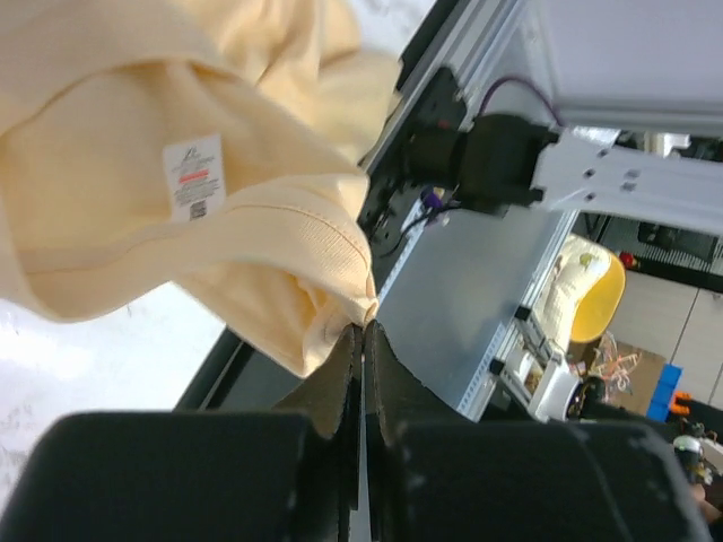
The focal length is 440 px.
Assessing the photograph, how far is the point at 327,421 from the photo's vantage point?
0.228 ft

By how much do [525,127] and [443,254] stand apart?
24.3 cm

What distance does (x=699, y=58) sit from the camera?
1.780 ft

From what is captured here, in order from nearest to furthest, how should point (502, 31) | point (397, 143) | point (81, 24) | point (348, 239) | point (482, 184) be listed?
point (348, 239) → point (81, 24) → point (482, 184) → point (397, 143) → point (502, 31)

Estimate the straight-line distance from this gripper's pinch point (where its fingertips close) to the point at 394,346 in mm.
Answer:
412

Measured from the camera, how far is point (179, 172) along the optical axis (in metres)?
0.176

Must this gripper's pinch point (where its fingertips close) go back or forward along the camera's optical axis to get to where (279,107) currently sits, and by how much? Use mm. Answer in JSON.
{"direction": "forward", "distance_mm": 27}

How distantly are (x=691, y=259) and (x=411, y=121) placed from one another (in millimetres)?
3805

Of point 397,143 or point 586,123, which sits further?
point 586,123

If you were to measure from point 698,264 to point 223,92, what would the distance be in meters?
4.107

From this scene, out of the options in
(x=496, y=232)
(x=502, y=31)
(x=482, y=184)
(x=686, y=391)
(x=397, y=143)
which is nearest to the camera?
(x=482, y=184)

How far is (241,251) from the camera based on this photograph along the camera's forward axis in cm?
13.6

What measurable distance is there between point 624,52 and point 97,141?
2.160 feet

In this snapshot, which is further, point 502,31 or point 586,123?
point 586,123

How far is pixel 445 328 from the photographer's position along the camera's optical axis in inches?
25.32

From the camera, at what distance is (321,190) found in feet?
0.489

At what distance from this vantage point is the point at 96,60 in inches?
6.44

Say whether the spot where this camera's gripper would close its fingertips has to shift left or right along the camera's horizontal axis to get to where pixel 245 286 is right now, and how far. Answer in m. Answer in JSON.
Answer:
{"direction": "left", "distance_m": 0.043}

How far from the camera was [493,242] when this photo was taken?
0.684 m

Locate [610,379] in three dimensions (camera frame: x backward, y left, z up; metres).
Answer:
(-2.913, -1.607, -0.713)

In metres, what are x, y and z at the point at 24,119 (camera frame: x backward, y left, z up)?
(-0.166, 0.131, 0.058)

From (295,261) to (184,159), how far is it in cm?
7.6

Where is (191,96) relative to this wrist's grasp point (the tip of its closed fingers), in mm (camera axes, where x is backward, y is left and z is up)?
(-23, 67, 87)

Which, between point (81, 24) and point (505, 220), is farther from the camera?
point (505, 220)

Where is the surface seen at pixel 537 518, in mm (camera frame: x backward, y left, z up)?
(-29, -11, -16)

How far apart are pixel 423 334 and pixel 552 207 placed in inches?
11.18

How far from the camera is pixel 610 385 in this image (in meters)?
2.942
